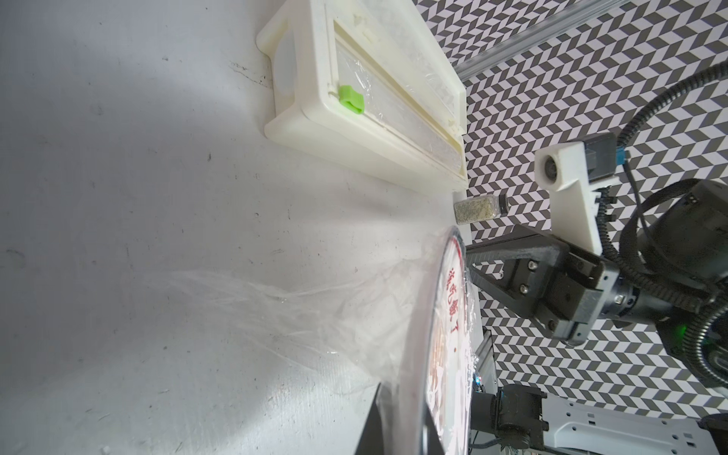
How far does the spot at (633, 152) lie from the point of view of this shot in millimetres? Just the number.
591
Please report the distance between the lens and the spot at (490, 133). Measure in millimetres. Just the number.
746
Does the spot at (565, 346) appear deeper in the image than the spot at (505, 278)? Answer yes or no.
yes
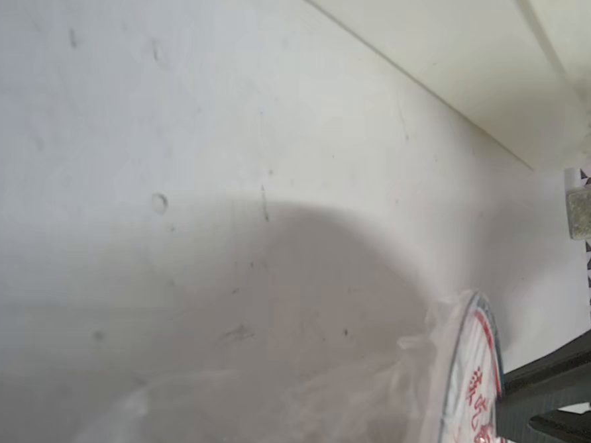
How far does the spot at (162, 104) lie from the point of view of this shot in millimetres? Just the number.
94
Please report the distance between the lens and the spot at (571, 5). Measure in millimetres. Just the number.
135
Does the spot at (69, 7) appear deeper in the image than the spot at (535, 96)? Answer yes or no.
no
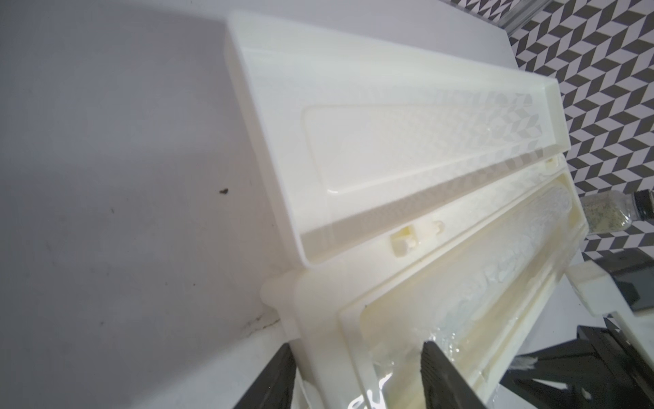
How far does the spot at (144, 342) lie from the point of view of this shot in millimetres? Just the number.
108
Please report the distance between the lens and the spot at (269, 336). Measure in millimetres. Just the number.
135
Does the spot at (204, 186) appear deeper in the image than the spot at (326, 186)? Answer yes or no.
yes
